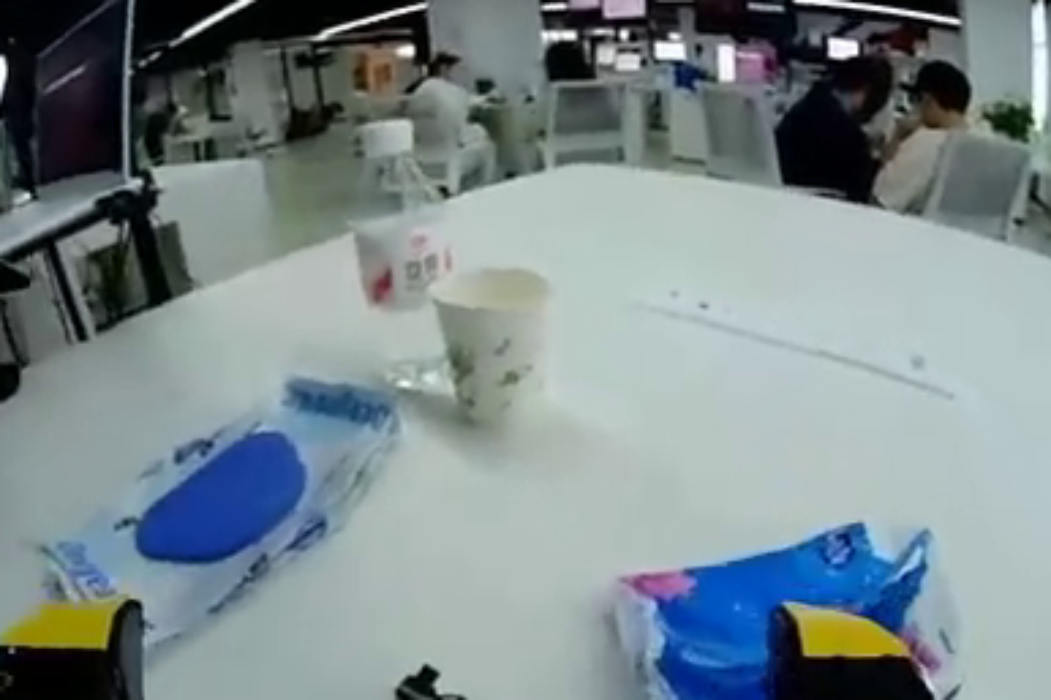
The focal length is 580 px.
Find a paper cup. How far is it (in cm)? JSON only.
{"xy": [505, 363], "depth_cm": 31.6}
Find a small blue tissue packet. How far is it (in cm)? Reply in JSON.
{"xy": [690, 627], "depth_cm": 17.2}
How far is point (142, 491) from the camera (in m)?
0.298
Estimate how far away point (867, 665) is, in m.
0.067
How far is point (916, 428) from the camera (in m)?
0.275
